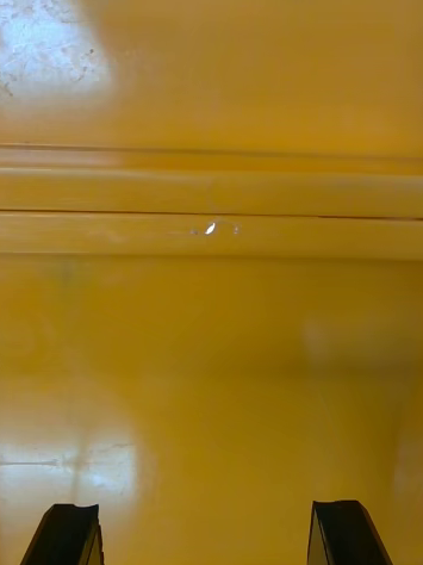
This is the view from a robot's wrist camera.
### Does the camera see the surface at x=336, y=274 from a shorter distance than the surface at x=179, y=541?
yes

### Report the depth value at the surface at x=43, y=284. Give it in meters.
approximately 0.236 m

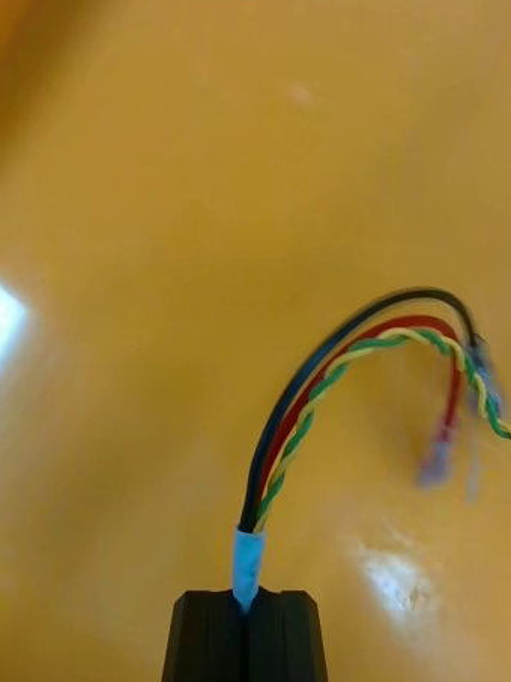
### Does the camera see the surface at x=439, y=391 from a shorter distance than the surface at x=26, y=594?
yes

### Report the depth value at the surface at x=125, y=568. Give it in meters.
approximately 0.154 m

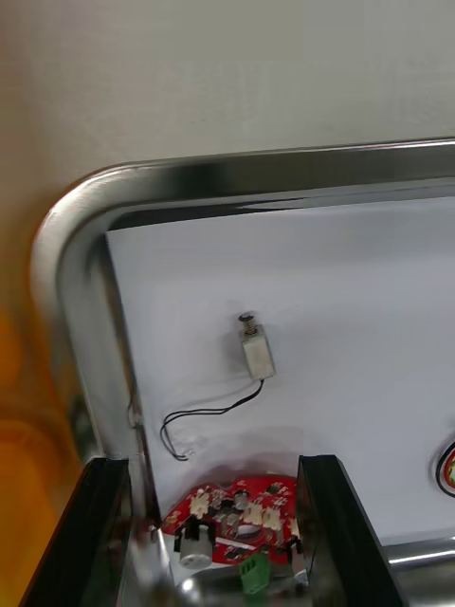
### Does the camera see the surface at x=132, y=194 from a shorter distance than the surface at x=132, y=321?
yes

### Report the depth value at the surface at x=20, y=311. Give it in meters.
approximately 0.150 m

